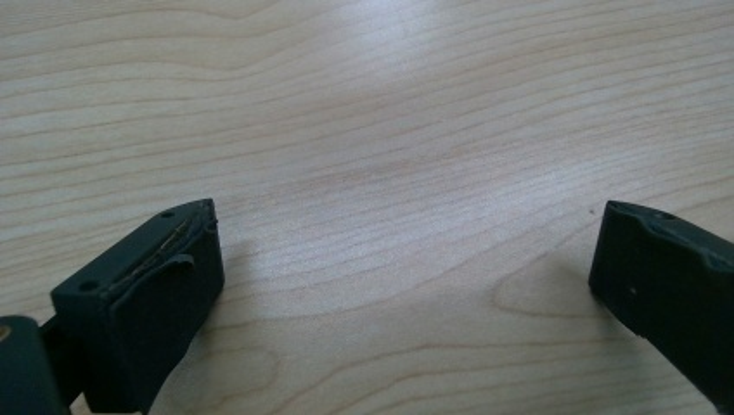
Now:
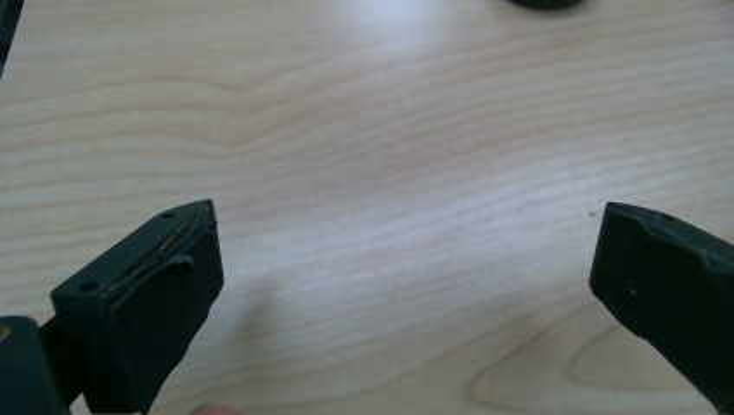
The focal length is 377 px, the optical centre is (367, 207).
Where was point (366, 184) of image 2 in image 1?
[372, 101]
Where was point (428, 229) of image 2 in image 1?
[440, 142]
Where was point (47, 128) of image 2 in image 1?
[36, 59]
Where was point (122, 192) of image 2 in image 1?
[117, 118]
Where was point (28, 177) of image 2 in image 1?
[18, 106]
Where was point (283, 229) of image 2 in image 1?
[287, 147]
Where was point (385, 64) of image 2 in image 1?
out of view
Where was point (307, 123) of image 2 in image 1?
[308, 46]
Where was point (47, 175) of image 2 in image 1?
[38, 104]
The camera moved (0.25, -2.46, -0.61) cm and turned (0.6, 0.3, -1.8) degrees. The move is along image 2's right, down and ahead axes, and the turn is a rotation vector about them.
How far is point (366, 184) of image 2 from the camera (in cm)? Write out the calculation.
In image 1: (372, 101)
Lens distortion: small
Corrected for the turn = (372, 101) rotated by (-0.6, -0.3, 1.8) degrees = (373, 105)
Disparity in y = 105 − 184 = -79 px
Pixels from centre = 105 − 207 = -102 px
Depth = (focal length × move down − pixels from centre × move ahead) / disparity = (377 × (-2.46) − (-102) × (-0.61)) / (-79) = (-927.42 − 62.22) / (-79) = -989.64 / (-79) = 12.5 cm
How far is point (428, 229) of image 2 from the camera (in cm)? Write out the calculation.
In image 1: (440, 142)
Lens distortion: small
Corrected for the turn = (440, 142) rotated by (-0.6, -0.3, 1.8) degrees = (440, 148)
Disparity in y = 148 − 229 = -81 px
Pixels from centre = 148 − 207 = -59 px
Depth = (focal length × move down − pixels from centre × move ahead) / disparity = (377 × (-2.46) − (-59) × (-0.61)) / (-81) = (-927.42 − 35.99) / (-81) = -963.41 / (-81) = 11.9 cm
